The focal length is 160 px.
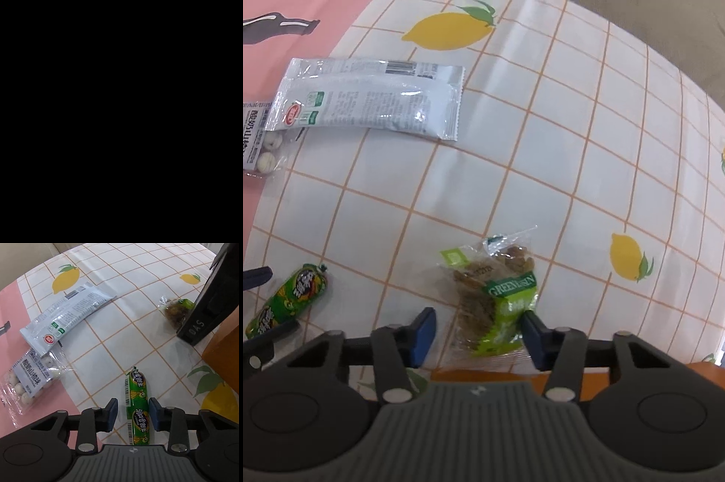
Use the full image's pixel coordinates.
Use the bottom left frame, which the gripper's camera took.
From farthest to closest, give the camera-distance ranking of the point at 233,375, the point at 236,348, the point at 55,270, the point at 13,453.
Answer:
the point at 55,270 > the point at 233,375 > the point at 236,348 > the point at 13,453

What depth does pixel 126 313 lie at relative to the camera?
21.2 cm

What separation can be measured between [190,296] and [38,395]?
267mm

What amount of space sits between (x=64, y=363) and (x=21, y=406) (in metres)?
0.084

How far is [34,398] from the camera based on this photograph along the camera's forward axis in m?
0.165

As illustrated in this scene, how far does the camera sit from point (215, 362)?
0.173m

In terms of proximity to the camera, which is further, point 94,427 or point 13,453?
point 94,427

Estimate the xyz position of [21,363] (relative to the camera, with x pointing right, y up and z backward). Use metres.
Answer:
(-0.123, -0.001, -0.170)

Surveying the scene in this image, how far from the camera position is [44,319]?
189 mm

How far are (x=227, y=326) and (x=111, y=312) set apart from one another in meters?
0.153

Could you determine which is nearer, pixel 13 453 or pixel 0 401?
pixel 13 453

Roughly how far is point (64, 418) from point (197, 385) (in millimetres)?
159

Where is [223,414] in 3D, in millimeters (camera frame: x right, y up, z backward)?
(134, -69, -165)

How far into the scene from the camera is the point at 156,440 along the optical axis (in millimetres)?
158

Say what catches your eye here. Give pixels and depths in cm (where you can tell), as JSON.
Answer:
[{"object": "green sausage stick", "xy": [137, 409], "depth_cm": 14.4}, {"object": "beige sofa", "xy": [26, 246]}]

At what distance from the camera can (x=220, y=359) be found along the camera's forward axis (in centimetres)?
16.2

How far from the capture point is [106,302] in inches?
8.60

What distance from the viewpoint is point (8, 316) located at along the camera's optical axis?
0.217 m
